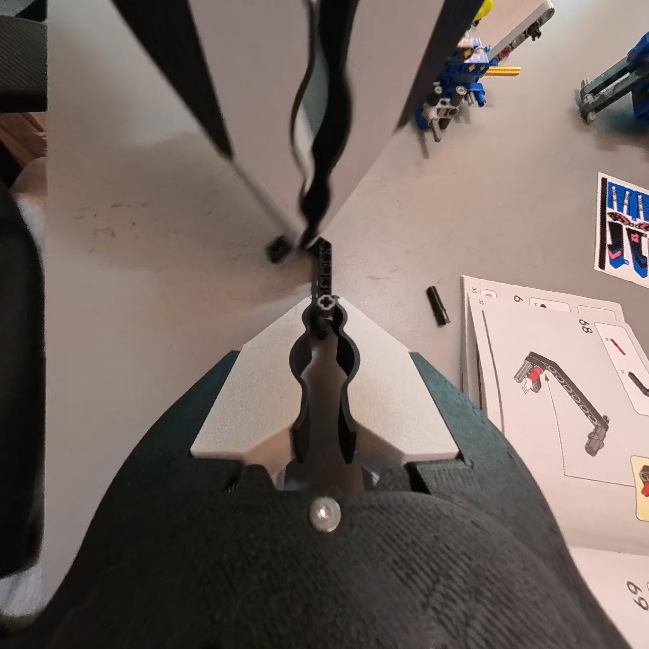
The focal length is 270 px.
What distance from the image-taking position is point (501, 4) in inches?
9.91

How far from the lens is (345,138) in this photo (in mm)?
92

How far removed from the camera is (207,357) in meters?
0.14

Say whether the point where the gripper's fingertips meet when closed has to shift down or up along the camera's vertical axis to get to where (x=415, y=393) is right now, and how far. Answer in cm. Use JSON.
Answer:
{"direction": "down", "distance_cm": 3.4}

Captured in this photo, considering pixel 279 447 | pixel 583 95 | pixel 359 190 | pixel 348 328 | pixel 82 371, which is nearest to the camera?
pixel 279 447

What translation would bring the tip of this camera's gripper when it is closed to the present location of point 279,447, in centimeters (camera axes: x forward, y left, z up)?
(-8.4, 1.1, -4.5)

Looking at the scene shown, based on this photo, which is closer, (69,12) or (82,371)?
(82,371)

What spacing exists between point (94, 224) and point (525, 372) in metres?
0.25

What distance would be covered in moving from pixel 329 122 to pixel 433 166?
128 millimetres

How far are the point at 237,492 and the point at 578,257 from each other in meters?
0.24

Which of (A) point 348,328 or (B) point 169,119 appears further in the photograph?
(B) point 169,119

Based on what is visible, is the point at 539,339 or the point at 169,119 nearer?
the point at 539,339

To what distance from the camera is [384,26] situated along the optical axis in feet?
0.23

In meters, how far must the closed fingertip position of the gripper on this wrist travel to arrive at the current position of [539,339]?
0.13

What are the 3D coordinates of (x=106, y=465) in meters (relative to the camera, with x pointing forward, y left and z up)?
(0.126, 0.101, -0.065)

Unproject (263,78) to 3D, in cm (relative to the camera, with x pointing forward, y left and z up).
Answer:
(6.9, 1.6, 6.3)

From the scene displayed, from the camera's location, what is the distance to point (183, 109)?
7.31 inches

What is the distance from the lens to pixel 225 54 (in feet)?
0.21

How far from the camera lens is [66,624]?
4.0cm

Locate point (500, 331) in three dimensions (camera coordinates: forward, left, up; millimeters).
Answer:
(155, -100, -4)

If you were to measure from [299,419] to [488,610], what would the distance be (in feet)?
0.15

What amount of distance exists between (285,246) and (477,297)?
0.12m

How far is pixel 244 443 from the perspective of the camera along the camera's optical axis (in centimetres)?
6.5

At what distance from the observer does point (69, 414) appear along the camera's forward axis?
130mm

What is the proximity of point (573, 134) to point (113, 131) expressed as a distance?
33.5 centimetres

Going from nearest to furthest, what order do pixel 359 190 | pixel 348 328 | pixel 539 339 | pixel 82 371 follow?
pixel 348 328 → pixel 82 371 → pixel 539 339 → pixel 359 190

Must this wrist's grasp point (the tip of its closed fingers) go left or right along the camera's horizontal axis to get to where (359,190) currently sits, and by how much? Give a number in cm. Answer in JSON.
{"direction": "right", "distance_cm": 2.3}
